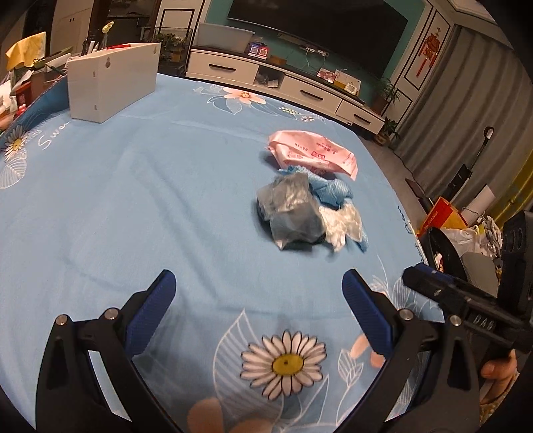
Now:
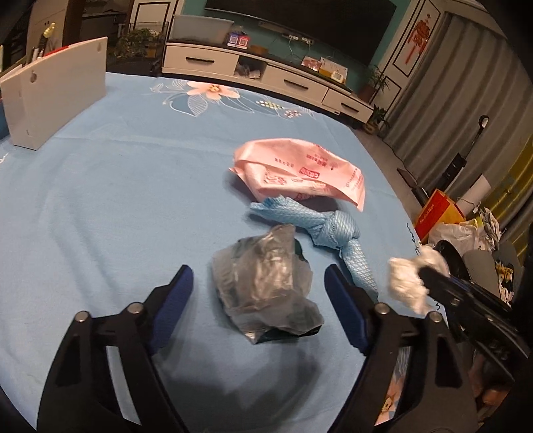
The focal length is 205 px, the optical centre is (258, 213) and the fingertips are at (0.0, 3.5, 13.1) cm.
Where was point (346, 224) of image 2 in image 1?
[343, 186]
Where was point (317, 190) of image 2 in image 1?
[323, 164]
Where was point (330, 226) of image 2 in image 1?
[332, 186]
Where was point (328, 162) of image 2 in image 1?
[331, 148]
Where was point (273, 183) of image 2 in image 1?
[294, 157]
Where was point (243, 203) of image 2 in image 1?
[273, 171]
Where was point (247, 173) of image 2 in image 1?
[277, 150]
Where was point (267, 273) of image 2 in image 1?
[293, 192]
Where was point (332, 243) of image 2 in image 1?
[333, 199]
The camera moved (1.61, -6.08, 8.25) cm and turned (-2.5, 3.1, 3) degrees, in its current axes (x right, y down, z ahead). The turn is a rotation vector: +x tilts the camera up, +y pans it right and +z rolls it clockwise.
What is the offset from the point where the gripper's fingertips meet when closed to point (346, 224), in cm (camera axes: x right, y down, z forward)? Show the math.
Same point in image 1: (343, 186)
Lens distortion: small
Without the rotation = (343, 186) rotated by (2.5, -3.1, -3) degrees = (329, 173)
Disparity in y = 173 − 224 = -51 px
Pixels from centre = 173 − 213 = -40 px
Depth = (focal length × move down − pixels from centre × move ahead) ÷ disparity = (205 × (-6.08) − (-40) × 8.25) ÷ (-51) = (-1246.4 − (-330)) ÷ (-51) = -916.4 ÷ (-51) = 18.0 cm
Right of the camera ≈ 8.3 cm
Down from the camera ≈ 1.1 cm
Offset = (right, down, depth) − fingertips = (8.3, 1.1, 18.0) − (0.0, 3.5, 13.1) = (8.3, -2.4, 4.9) cm
Between the fingers? no
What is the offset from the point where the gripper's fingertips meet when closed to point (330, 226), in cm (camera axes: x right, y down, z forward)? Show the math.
Same point in image 1: (332, 186)
Lens distortion: small
Without the rotation = (332, 186) rotated by (2.5, -3.1, -3) degrees = (318, 174)
Disparity in y = 174 − 226 = -52 px
Pixels from centre = 174 − 213 = -39 px
Depth = (focal length × move down − pixels from centre × move ahead) ÷ disparity = (205 × (-6.08) − (-39) × 8.25) ÷ (-52) = (-1246.4 − (-321.75)) ÷ (-52) = -924.65 ÷ (-52) = 17.8 cm
Right of the camera ≈ 6.6 cm
Down from the camera ≈ 1.2 cm
Offset = (right, down, depth) − fingertips = (6.6, 1.2, 17.8) − (0.0, 3.5, 13.1) = (6.6, -2.3, 4.7) cm
Between the fingers? no
